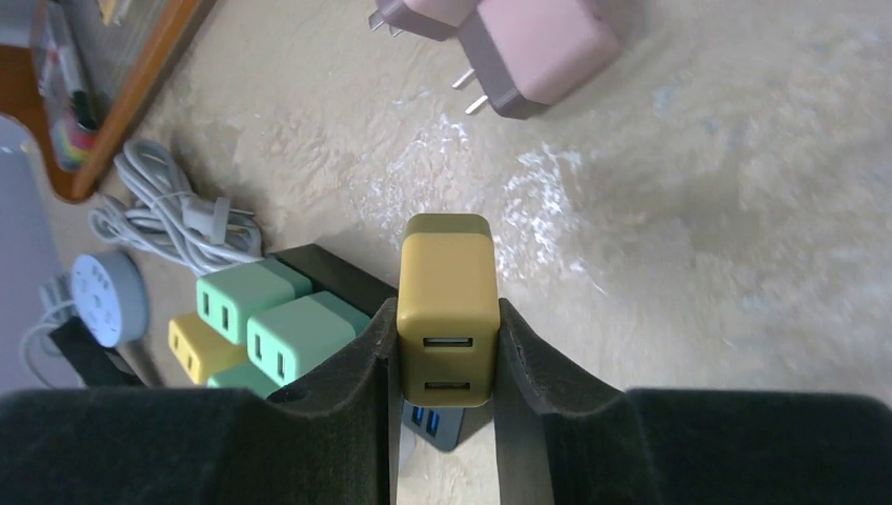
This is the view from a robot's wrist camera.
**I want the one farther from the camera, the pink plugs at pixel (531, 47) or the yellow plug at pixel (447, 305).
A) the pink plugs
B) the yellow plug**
A)

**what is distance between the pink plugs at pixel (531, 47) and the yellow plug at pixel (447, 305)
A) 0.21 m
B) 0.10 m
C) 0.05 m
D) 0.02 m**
B)

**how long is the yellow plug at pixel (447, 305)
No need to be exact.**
0.05 m

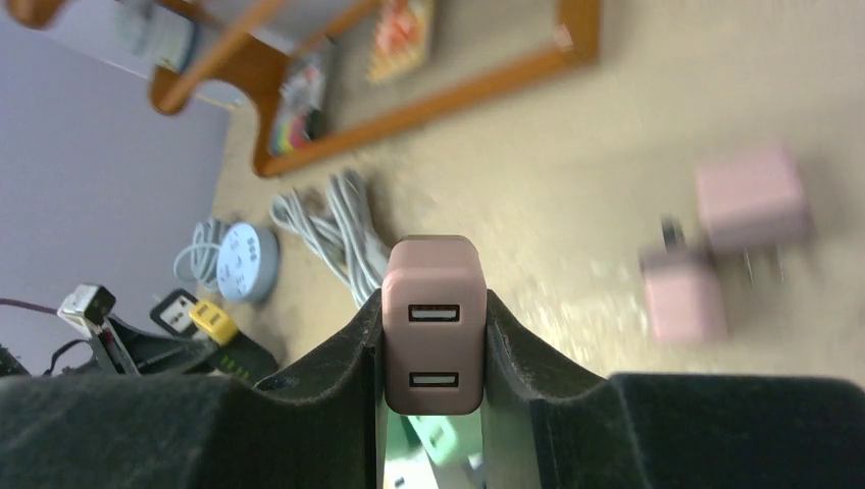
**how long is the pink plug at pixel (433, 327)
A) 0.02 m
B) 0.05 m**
B)

